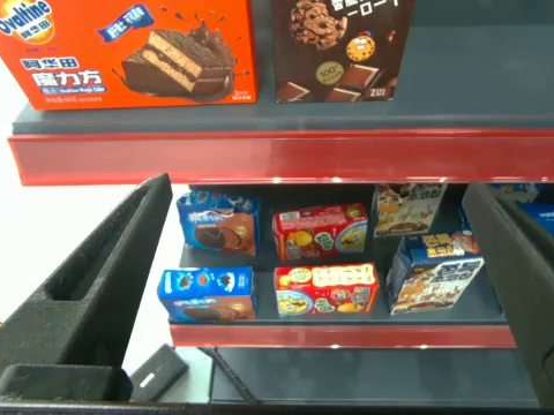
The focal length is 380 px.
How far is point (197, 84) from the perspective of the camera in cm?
22.8

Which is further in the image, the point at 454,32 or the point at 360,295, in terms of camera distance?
the point at 360,295

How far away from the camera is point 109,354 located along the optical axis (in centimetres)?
8.5

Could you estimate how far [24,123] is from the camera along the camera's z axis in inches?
9.29

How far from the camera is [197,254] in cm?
54.3

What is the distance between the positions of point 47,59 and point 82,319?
0.659 ft

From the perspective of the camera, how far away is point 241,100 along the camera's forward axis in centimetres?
23.5

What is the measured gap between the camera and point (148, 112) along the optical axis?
0.237 metres

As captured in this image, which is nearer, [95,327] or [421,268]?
[95,327]

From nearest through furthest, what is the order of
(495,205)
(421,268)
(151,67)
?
(495,205), (151,67), (421,268)

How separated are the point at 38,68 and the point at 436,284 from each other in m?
0.416

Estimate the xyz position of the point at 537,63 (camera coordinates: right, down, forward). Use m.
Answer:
(0.178, -0.098, 0.255)

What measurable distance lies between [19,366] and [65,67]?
207 mm

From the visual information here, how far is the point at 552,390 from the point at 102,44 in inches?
9.54

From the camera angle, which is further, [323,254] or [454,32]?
[323,254]

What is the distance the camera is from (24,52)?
0.216m

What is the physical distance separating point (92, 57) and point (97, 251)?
0.557 feet

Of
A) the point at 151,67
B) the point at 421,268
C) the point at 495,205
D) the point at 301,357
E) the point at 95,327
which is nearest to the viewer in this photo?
the point at 95,327

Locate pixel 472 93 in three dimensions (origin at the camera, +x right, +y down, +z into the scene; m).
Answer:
(0.122, -0.071, 0.234)

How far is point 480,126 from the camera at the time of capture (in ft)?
0.729

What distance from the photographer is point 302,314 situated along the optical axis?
48.3 cm

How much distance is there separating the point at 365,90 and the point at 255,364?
69.6cm

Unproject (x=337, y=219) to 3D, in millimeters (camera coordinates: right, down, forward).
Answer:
(78, 16, 487)
